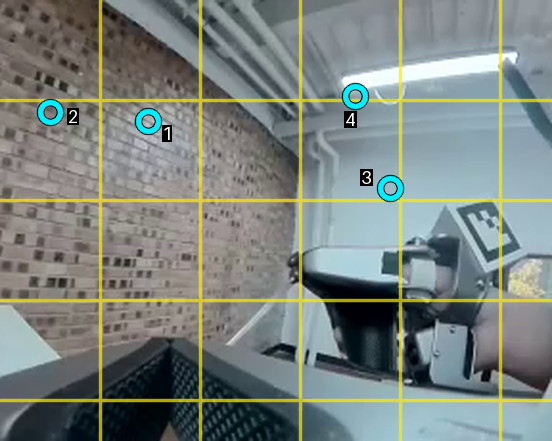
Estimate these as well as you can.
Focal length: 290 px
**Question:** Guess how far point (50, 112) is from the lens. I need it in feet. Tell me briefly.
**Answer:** In camera coordinates, point (50, 112) has a depth of 3.1ft.

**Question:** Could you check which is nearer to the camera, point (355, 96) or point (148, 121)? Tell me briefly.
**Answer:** Of point (355, 96) and point (148, 121), the one in front from the camera's view is point (148, 121).

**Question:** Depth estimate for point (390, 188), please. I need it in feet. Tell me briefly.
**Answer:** From where the picture was taken, point (390, 188) is about 10.6ft away.

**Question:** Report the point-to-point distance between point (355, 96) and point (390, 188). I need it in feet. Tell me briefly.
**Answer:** In the real scene, point (355, 96) and point (390, 188) are separated by 3.3ft, point to point.

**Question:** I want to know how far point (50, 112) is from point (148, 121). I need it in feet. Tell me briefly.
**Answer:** The real-world distance between point (50, 112) and point (148, 121) is approximately 2.0ft.

